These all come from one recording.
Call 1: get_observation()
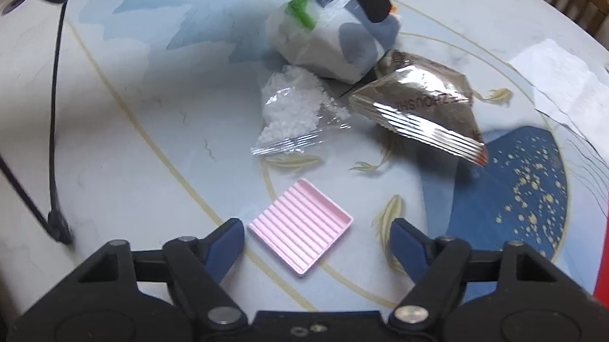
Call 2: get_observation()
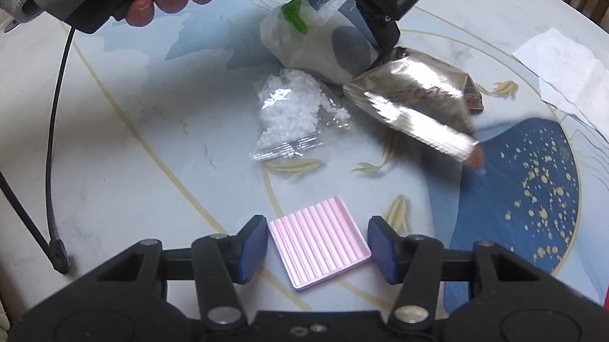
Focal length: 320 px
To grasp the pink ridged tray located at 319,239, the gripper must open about four centimetres.
